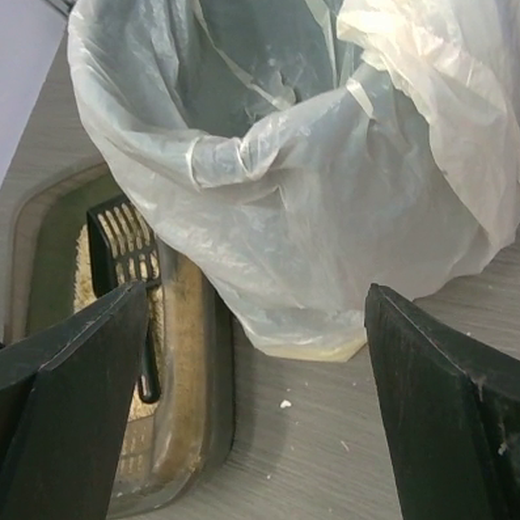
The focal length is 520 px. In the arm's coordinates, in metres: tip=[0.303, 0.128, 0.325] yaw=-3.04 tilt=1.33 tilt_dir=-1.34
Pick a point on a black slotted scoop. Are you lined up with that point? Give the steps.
Black slotted scoop: pixel (122, 240)
Spot straight below the gripper: (451, 400)
Error right in the image: about -0.307 m
Error up in the image: about 0.178 m
Image right, in the arm's axes = (cos(yaw), sin(yaw)) = (cos(-3.04), sin(-3.04)) = (-0.995, -0.101)
Image up, in the arm's axes = (-sin(yaw), cos(yaw)) = (0.101, -0.995)
Move = error right * image right + error up * image up = -0.307 * (-0.995, -0.101) + 0.178 * (0.101, -0.995) = (0.323, -0.146) m
New position = tip + move = (0.303, 0.128) + (0.323, -0.146) = (0.626, -0.018) m
Distance to move = sqrt(0.323^2 + (-0.146)^2) = 0.354 m
Lined up (within 0.02 m)? 0.354 >= 0.02, so no
